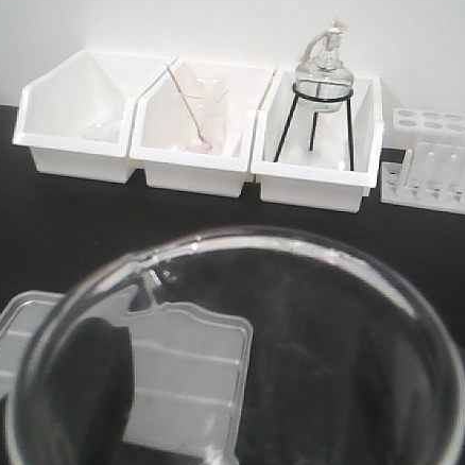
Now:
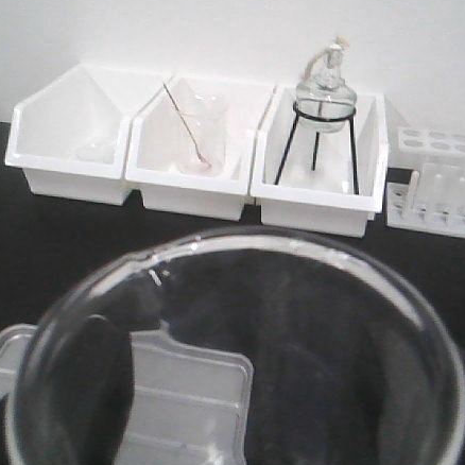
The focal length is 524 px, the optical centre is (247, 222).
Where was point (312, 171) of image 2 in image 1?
[310, 151]
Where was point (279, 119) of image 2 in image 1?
[279, 100]
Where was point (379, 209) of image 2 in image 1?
[374, 185]
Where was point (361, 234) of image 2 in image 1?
[356, 209]
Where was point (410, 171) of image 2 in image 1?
[403, 151]
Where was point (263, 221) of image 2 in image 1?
[263, 198]
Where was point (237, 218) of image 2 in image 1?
[237, 194]
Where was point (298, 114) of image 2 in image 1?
[297, 94]
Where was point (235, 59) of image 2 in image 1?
[235, 43]
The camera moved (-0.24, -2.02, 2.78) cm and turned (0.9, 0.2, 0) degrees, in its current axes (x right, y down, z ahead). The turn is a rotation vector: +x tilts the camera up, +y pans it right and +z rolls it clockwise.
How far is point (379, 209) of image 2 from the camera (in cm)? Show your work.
Same point in image 1: (374, 185)
Lens distortion: small
Without the rotation = (374, 185) rotated by (-0.9, -0.2, 0) degrees = (372, 193)
Shift in y = 193 − 209 = -16 px
Pixels from centre = 193 − 222 = -29 px
Depth = (focal length × move down − pixels from centre × move ahead) / shift = (524 × (-2.02) − (-29) × 2.78) / (-16) = (-1058.48 − (-80.62)) / (-16) = -977.86 / (-16) = 61.1 cm
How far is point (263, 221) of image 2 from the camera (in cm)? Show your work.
Same point in image 1: (263, 198)
Lens distortion: small
Without the rotation = (263, 198) rotated by (-0.9, -0.2, 0) degrees = (261, 206)
Shift in y = 206 − 221 = -15 px
Pixels from centre = 206 − 222 = -16 px
Depth = (focal length × move down − pixels from centre × move ahead) / shift = (524 × (-2.02) − (-16) × 2.78) / (-15) = (-1058.48 − (-44.48)) / (-15) = -1014 / (-15) = 67.6 cm
